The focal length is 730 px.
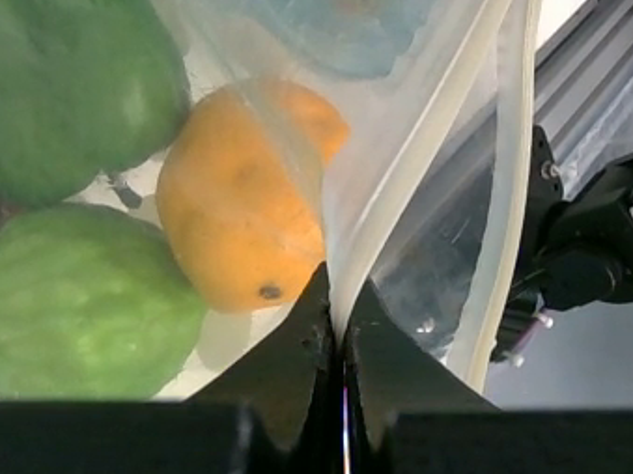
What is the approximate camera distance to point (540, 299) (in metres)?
0.464

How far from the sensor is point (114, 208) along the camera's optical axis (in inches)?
9.35

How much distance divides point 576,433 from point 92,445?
22 millimetres

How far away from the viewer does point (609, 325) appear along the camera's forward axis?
2.149 feet

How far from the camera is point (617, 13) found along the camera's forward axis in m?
0.620

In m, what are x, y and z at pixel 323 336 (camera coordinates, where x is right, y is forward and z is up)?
(0.001, 0.105, -0.014)

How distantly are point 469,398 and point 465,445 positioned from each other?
0.050 m

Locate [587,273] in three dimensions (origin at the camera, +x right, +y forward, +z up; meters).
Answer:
(0.156, 0.414, -0.021)

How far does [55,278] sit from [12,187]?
4.3 centimetres

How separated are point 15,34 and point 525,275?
32.6 centimetres

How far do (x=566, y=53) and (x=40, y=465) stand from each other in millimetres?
609

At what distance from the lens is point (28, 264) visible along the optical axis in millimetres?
223

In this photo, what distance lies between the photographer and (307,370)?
9.2 cm

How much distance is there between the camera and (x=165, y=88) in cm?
24.0

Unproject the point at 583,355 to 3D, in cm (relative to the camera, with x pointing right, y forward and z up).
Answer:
(23.1, 62.8, -10.2)

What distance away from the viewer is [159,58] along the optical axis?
241 mm

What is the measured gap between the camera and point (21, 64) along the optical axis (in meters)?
0.243

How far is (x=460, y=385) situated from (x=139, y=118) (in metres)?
0.177
